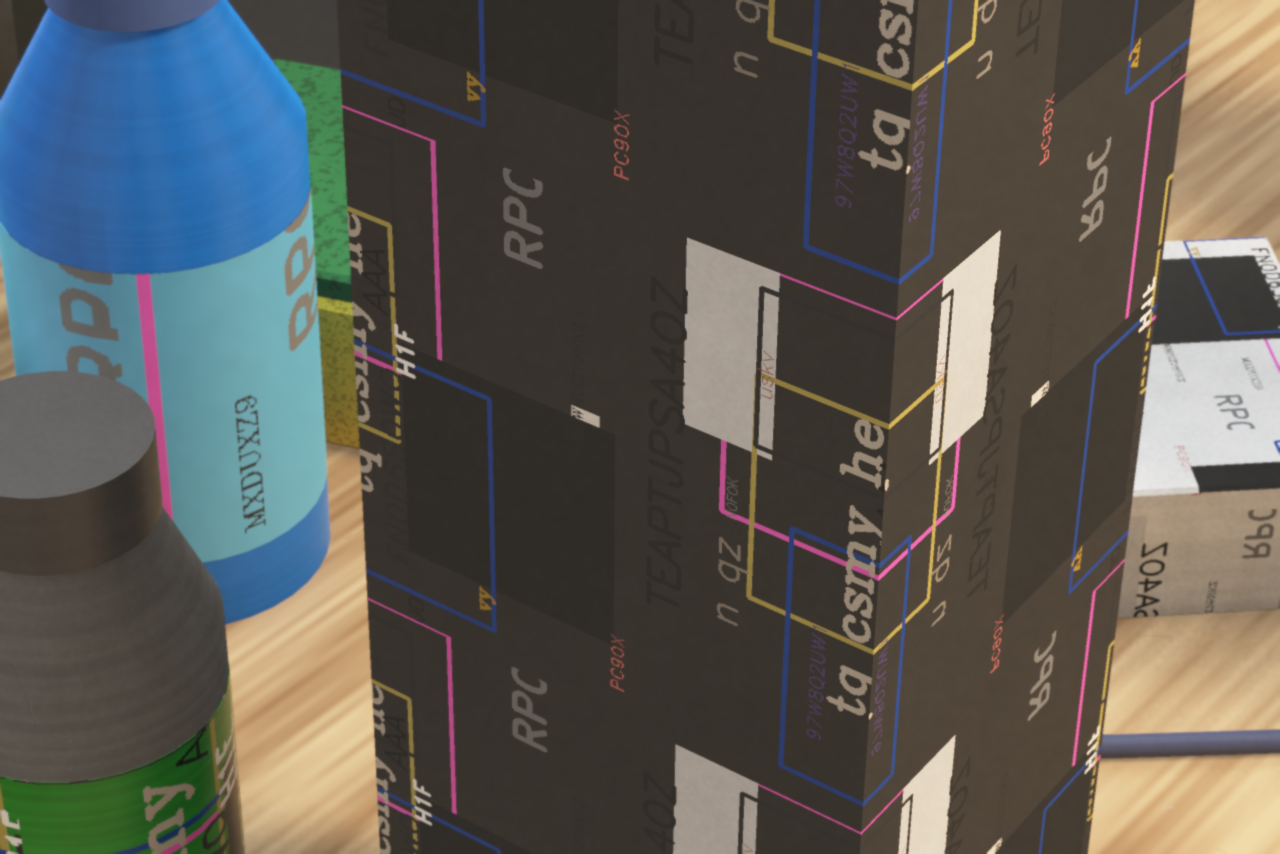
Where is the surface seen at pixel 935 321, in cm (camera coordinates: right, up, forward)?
(3.2, 1.2, 34.7)

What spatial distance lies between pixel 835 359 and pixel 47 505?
127 millimetres

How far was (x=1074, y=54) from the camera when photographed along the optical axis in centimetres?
35.3

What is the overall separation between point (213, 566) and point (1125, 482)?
204 mm

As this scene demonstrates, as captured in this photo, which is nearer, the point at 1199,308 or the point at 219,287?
the point at 219,287

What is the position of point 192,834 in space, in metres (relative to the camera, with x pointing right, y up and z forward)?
(-0.065, -0.059, 0.458)

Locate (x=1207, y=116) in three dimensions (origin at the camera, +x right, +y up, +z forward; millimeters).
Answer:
(130, 71, 725)

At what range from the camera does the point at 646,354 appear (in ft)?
1.193

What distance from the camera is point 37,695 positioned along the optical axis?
434 millimetres

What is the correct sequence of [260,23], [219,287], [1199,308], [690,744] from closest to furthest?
1. [690,744]
2. [219,287]
3. [1199,308]
4. [260,23]

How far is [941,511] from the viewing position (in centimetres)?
36.7

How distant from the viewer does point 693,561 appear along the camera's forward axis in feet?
1.233

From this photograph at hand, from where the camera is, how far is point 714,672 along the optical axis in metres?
0.383

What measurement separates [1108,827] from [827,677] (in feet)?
0.567

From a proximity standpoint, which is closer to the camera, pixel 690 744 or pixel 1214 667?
pixel 690 744

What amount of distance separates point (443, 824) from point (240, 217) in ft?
0.448

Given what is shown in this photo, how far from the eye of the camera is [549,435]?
1.248 feet

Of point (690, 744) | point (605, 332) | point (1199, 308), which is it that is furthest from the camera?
point (1199, 308)

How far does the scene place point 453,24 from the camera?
0.357 metres

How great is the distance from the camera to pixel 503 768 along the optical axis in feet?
1.370

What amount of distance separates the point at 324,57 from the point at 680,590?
370mm

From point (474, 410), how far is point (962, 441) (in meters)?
0.061

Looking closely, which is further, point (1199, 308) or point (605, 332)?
point (1199, 308)
